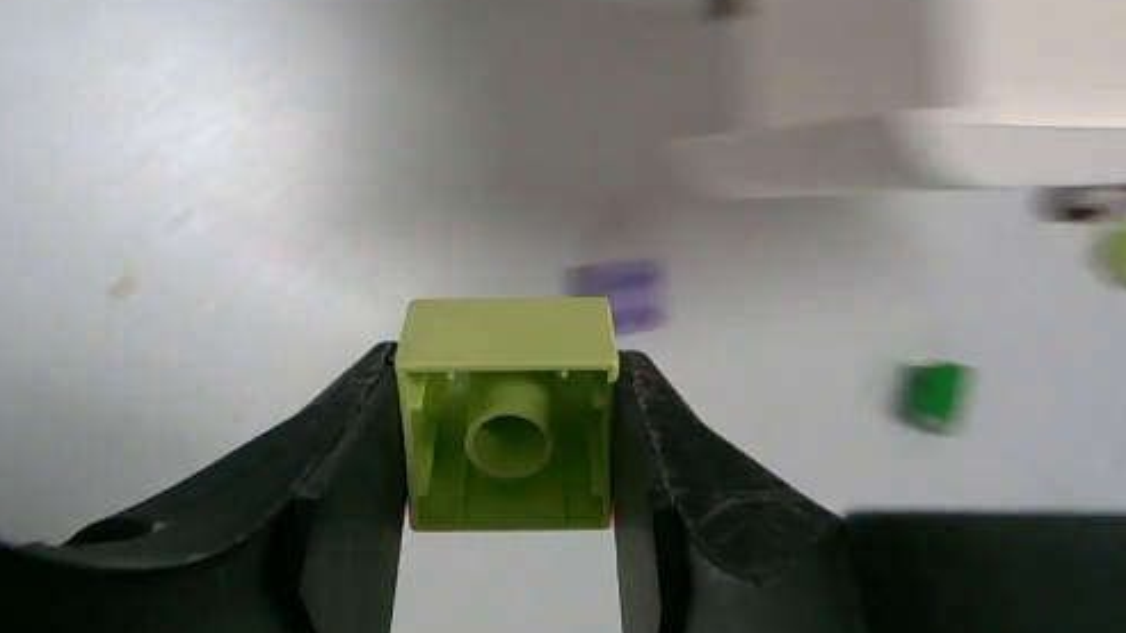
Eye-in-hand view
Q1. depth from camera for the small green brick at (935, 389)
(Unit: millimetres) Just the number.
A1. 490

Q2. need width of the small green brick at (935, 389)
(Unit: millimetres) Just the number.
A2. 33

